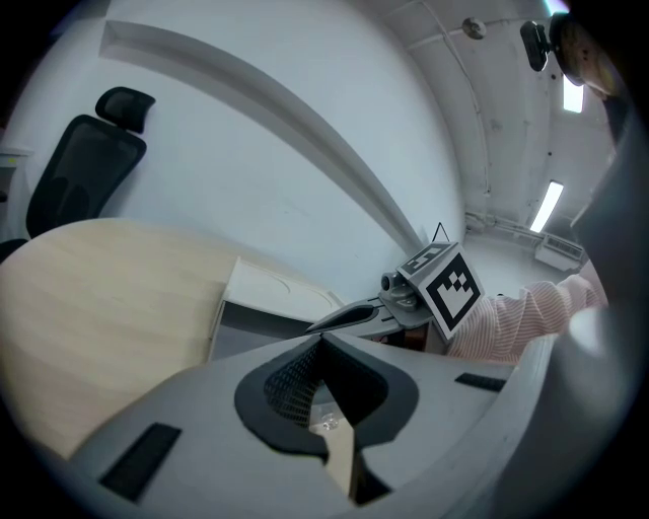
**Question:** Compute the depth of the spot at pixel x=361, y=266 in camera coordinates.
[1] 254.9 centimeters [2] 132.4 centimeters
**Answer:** [2]

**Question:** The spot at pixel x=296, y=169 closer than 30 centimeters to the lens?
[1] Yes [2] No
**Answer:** [2]

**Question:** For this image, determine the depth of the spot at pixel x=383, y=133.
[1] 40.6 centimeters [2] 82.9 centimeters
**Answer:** [2]

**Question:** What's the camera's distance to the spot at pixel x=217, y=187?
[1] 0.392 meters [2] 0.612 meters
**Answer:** [2]

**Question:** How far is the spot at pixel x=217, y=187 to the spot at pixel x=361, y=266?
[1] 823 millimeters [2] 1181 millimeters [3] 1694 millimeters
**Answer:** [2]

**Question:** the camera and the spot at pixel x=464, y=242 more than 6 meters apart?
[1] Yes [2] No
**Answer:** [2]

